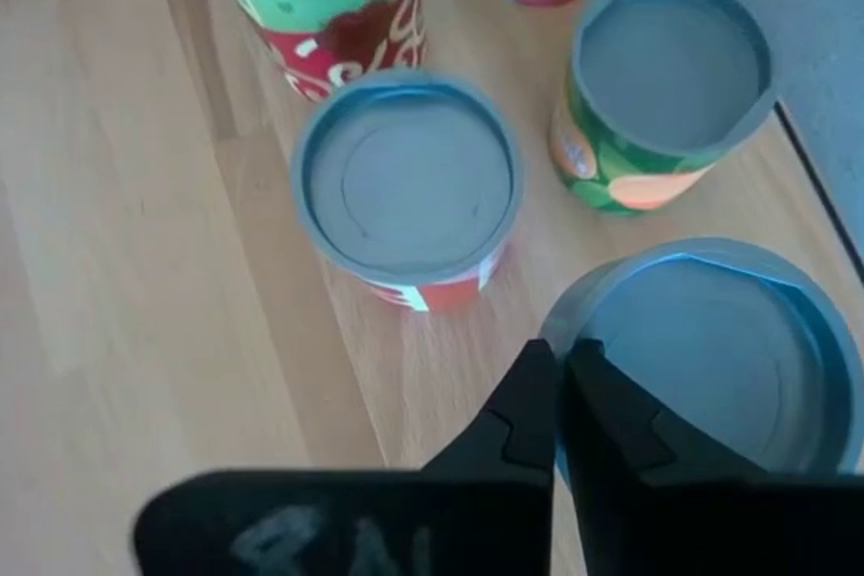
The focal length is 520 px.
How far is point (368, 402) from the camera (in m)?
0.190
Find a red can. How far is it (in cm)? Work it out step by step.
Location: (408, 184)
Edges: (301, 136), (511, 230)
Apparent size = √((511 - 301)² + (230 - 136)²) = 230 px
Physical size ≈ 6.5 cm
Depth = focal length × physical size / apparent size = 520 × 6.5 / 230 = 14.7 cm
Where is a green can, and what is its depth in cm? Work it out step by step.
Location: (663, 112)
Edges: (556, 107), (772, 107)
Apparent size = 772 - 556 = 216 px
Physical size ≈ 6.7 cm
Depth = focal length × physical size / apparent size = 520 × 6.7 / 216 = 16.1 cm
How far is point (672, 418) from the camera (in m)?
0.073
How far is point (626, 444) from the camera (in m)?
0.066
